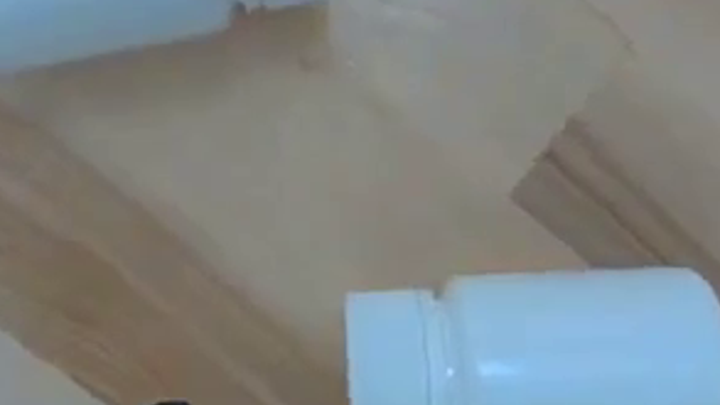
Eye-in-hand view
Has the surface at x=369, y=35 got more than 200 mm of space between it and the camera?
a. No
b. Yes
a.
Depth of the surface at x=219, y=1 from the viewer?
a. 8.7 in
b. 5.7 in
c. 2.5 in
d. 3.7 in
b.
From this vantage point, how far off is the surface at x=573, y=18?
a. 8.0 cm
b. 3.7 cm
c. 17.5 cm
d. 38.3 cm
c.
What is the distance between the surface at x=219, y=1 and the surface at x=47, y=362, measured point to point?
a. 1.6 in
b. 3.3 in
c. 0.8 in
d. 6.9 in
b.
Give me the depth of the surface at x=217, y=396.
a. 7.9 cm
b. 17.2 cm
b.
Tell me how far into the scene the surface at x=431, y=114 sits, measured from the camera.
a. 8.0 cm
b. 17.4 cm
b.
